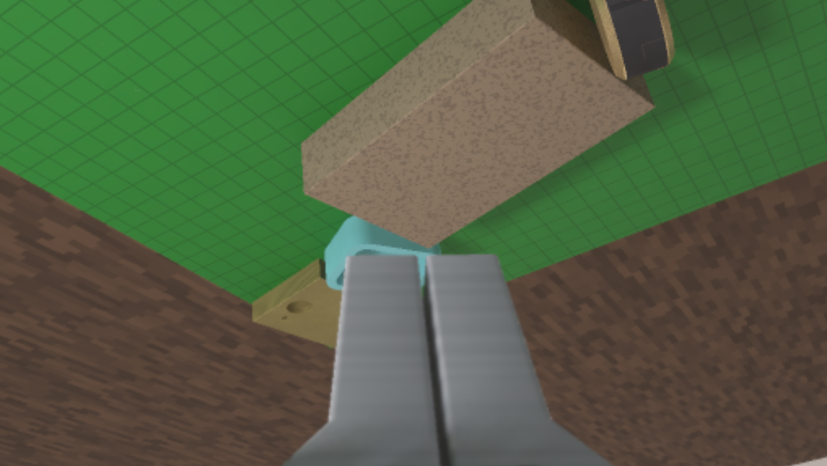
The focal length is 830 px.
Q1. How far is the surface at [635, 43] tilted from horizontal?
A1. 16°

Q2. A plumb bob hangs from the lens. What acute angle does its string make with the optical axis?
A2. 57°

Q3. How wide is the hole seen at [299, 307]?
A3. 2.7cm

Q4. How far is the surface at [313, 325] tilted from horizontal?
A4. 0°

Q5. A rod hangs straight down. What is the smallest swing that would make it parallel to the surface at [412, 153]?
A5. 90°

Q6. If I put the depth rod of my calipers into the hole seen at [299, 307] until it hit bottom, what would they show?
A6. 0.7cm

